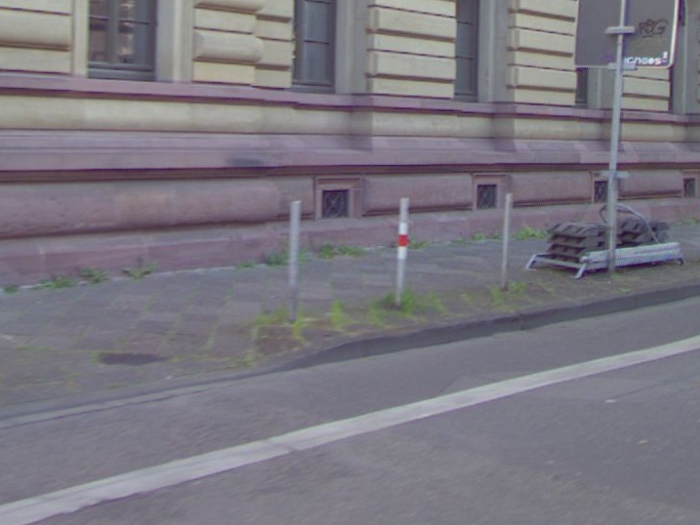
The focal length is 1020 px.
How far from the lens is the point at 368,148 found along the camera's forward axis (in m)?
12.5

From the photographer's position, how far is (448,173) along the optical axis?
44.9 ft

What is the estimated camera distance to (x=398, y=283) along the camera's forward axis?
9.19m

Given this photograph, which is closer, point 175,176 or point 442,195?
point 175,176

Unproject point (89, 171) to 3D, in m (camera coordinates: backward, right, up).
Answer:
(-9.29, -2.43, 0.80)

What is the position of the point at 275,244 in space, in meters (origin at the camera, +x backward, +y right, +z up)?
(-10.96, -0.81, 0.18)

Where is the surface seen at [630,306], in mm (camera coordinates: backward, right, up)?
(-10411, 2691, -374)

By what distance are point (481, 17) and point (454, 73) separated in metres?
1.71

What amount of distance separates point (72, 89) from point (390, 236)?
495cm

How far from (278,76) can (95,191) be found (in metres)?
3.04

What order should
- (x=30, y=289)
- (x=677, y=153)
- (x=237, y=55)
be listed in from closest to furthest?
(x=30, y=289), (x=237, y=55), (x=677, y=153)

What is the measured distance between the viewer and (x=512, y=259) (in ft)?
39.1

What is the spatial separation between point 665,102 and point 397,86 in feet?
23.4

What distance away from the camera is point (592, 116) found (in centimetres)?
1714

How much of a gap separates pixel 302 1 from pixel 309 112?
54.0 inches

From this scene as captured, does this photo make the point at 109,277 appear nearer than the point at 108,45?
Yes

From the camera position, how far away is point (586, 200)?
1627 cm

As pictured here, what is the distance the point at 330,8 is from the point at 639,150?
6677 mm

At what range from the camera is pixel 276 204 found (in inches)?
430

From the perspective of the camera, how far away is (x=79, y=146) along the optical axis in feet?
29.9

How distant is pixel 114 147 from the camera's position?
932 cm

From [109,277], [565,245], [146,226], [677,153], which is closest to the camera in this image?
[109,277]

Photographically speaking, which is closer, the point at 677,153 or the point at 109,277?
the point at 109,277
